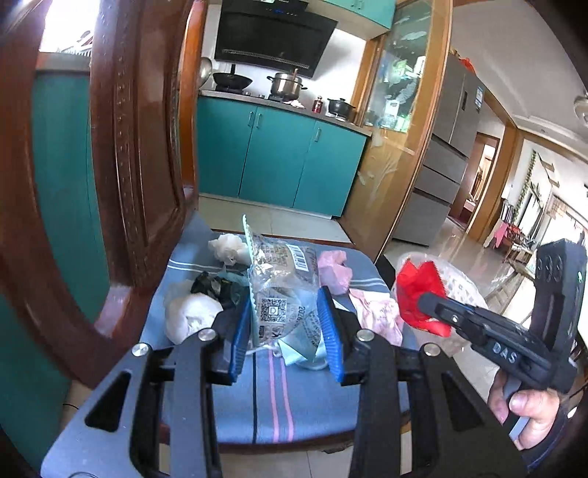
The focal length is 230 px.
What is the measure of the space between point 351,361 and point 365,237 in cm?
149.3

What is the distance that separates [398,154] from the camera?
1206 millimetres

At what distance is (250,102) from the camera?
131.5 centimetres

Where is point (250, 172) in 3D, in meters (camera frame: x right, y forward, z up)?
(-0.244, 1.575, 0.463)

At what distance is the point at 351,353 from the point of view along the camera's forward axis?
73 millimetres

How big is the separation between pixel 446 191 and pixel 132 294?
2227 mm

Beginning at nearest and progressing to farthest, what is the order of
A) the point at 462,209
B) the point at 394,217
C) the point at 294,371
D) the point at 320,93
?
the point at 294,371 → the point at 394,217 → the point at 320,93 → the point at 462,209

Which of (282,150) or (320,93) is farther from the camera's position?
(320,93)

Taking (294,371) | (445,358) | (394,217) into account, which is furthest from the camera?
(394,217)

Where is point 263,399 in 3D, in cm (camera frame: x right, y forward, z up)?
(-2.3, 19.9, -17.5)

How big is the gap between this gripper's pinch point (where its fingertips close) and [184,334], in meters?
0.144

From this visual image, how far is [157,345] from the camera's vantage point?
0.215 meters

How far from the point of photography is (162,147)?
0.798 ft

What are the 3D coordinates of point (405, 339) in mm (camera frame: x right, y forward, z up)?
(200, 307, -168)

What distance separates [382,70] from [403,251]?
1568 millimetres

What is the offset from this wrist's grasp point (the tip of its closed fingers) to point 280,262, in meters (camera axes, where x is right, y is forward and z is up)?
(-0.002, 0.001, 0.020)

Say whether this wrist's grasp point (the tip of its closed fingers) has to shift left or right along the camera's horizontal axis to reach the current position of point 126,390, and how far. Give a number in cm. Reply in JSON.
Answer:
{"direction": "left", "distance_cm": 5.3}

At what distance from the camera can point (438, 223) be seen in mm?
1807

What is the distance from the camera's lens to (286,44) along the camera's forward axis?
134.2 cm

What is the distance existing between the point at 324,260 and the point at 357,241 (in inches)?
50.95

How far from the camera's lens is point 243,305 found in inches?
4.11

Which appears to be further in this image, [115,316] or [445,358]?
[115,316]

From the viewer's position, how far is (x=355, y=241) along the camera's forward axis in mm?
1591

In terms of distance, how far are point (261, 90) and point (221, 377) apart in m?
1.989

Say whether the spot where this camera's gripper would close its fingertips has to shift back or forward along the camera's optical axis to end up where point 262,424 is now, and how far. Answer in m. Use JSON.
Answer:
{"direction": "forward", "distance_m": 0.034}

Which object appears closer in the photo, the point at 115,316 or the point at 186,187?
the point at 115,316

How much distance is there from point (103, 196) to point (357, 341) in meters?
0.208
